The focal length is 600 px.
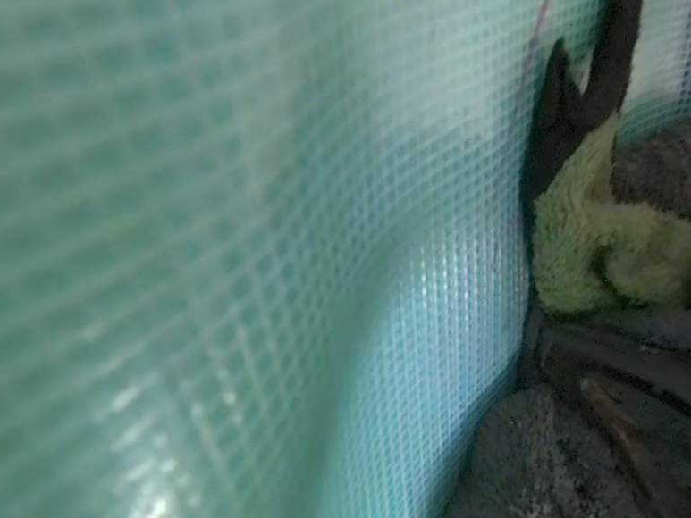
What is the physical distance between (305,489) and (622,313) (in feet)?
0.28

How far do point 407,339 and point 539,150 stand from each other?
0.05m

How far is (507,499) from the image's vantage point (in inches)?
5.59

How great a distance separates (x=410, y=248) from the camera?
111 mm

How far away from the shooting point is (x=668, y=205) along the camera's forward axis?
6.07 inches

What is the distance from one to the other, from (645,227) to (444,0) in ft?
0.24

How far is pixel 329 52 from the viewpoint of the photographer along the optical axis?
0.08 metres

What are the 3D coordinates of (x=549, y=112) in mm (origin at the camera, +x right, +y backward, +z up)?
(44, -124, 29)

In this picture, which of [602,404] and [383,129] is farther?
[602,404]

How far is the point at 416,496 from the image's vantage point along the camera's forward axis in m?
0.14

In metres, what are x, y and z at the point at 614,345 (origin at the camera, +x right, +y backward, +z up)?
(0.065, -0.134, -0.019)

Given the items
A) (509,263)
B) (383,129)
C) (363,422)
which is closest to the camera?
(383,129)

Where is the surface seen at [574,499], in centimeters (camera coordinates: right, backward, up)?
(5.8, -14.1, -5.7)

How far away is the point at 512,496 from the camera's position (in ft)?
0.47

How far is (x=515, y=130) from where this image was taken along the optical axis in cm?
12.3

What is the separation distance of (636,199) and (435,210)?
72mm

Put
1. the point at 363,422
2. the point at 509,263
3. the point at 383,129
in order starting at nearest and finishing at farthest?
the point at 383,129
the point at 363,422
the point at 509,263

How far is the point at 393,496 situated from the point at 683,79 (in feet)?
0.46

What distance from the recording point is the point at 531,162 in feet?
0.42

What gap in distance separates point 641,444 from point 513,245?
0.06 meters

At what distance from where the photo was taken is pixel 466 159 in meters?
0.11

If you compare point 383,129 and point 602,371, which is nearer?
point 383,129
